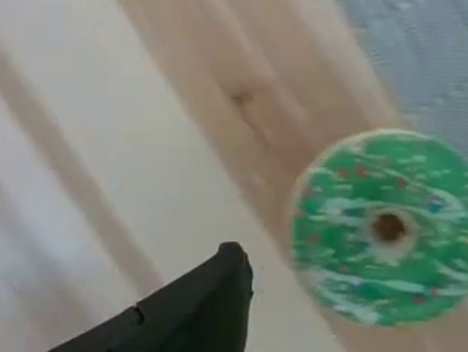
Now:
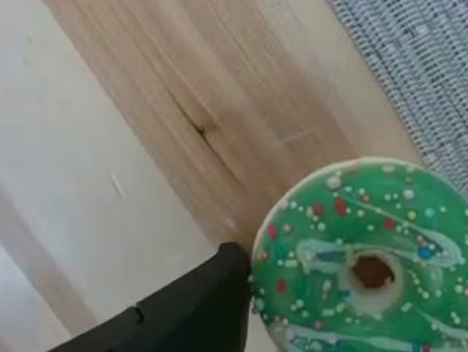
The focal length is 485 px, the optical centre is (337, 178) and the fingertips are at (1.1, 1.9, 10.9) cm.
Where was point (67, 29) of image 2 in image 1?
[129, 14]
